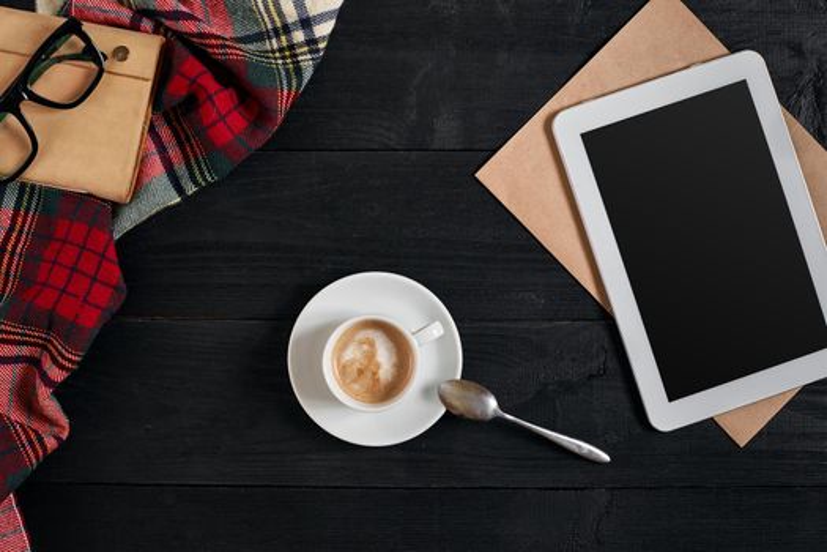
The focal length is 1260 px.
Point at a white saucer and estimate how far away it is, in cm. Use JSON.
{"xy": [391, 306], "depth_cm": 90.5}
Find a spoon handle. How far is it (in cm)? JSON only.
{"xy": [561, 440], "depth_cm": 90.2}
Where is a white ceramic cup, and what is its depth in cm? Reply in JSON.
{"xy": [413, 349], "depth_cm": 88.4}
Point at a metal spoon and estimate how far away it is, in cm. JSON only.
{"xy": [489, 409], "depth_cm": 89.1}
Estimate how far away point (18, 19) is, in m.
0.852
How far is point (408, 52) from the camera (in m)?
0.914
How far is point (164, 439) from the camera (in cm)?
91.5
